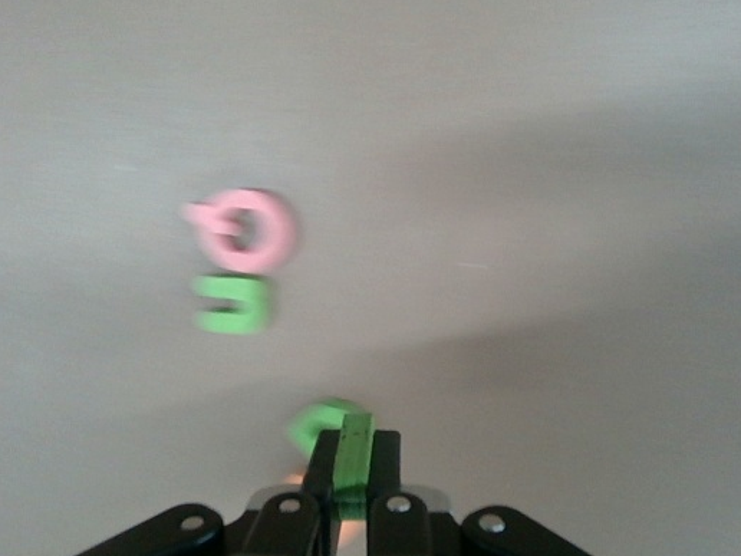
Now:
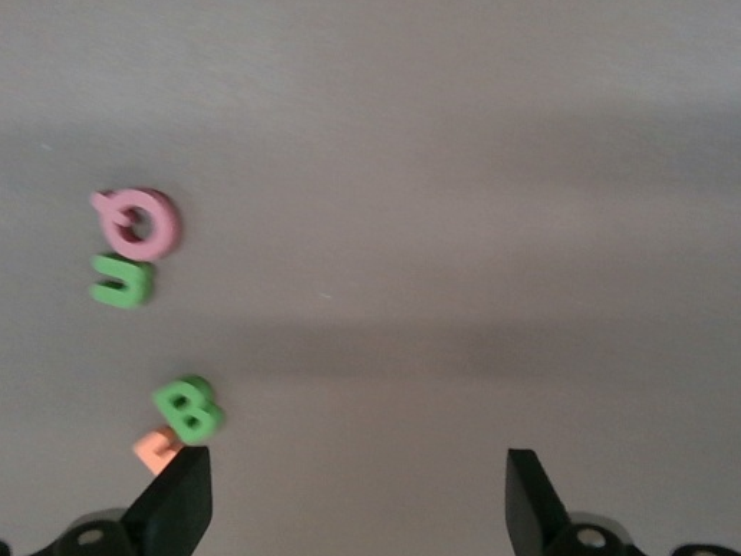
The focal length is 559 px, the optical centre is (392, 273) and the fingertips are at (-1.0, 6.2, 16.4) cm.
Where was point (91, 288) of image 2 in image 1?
[201, 317]
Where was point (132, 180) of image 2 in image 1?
[228, 182]
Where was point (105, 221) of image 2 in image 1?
[205, 234]
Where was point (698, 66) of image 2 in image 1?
out of view
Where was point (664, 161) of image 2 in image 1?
out of view
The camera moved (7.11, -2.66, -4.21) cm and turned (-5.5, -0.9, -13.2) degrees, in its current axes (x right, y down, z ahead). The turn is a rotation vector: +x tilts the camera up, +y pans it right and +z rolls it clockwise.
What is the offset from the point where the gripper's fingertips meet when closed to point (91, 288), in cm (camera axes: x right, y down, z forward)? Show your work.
In image 1: (201, 317)
Lens distortion: small
Without the rotation = (201, 317) rotated by (5.5, 0.9, 13.2) degrees = (212, 220)
Parallax in x = 212 − 91 = 121 px
Pixels from centre = 212 − 392 = -180 px
Depth = (focal length × move right − pixels from centre × move ahead) / parallax = (559 × 7.11 − (-180) × (-4.21)) / 121 = (3974.49 − 757.8) / 121 = 3216.69 / 121 = 26.6 cm
Right of the camera = (x − centre x) × depth / focal length = (91 − 392) × 26.6 / 559 = -14.3 cm
Down from the camera = (y − centre y) × depth / focal length = (288 − 273) × 26.6 / 559 = 0.7 cm
Offset = (right, down, depth) − fingertips = (-14.3, 0.7, 26.6) − (-1.0, 6.2, 16.4) = (-13.3, -5.5, 10.2) cm
If I closed now, would that point be between the fingertips? no
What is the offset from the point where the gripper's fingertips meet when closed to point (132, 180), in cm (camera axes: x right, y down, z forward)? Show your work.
In image 1: (228, 182)
Lens distortion: small
Without the rotation = (228, 182) rotated by (5.5, 0.9, 13.2) degrees = (265, 92)
Parallax in x = 265 − 132 = 133 px
Pixels from centre = 265 − 392 = -127 px
Depth = (focal length × move right − pixels from centre × move ahead) / parallax = (559 × 7.11 − (-127) × (-4.21)) / 133 = (3974.49 − 534.67) / 133 = 3439.82 / 133 = 25.9 cm
Right of the camera = (x − centre x) × depth / focal length = (132 − 392) × 25.9 / 559 = -12.0 cm
Down from the camera = (y − centre y) × depth / focal length = (180 − 273) × 25.9 / 559 = -4.3 cm
Offset = (right, down, depth) − fingertips = (-12.0, -4.3, 25.9) − (-1.0, 6.2, 16.4) = (-11.0, -10.5, 9.5) cm
If I closed now, would that point be between the fingertips? no
